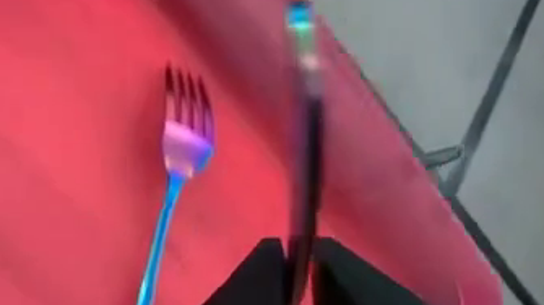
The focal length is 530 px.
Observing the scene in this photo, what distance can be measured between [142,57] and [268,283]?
171 millimetres

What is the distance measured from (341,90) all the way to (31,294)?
0.139 meters

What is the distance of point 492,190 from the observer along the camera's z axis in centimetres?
190.1

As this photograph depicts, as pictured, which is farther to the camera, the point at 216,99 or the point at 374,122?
the point at 216,99

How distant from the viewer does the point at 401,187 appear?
0.227 meters

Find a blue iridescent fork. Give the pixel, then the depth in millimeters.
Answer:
[163, 221], 215 millimeters

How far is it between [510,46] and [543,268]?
911 millimetres

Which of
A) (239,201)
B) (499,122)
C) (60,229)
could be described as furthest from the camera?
(499,122)

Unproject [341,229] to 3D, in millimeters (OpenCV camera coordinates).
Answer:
(35, 39, 263)

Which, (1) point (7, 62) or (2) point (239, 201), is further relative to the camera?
(2) point (239, 201)

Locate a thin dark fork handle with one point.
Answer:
(304, 115)

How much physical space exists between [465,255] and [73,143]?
0.171 m

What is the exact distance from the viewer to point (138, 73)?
8.96 inches

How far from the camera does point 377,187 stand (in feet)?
0.767

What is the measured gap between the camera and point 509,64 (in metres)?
2.188

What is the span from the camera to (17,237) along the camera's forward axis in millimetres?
183

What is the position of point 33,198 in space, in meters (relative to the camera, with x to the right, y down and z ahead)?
(-0.088, 0.017, 0.189)

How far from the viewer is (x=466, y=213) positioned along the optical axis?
1778 mm

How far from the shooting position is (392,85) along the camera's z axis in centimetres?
169.9
